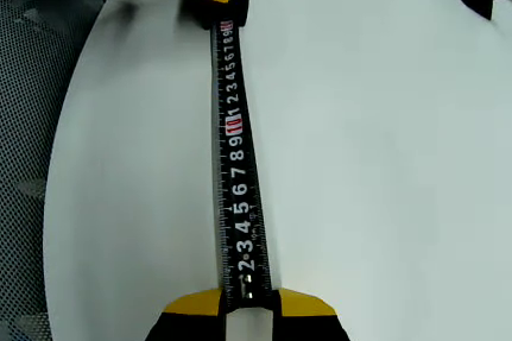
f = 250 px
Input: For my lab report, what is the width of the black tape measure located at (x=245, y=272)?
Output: 2.1 centimeters or so.
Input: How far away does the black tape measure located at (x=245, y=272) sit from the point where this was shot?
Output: That's 11.0 centimeters.
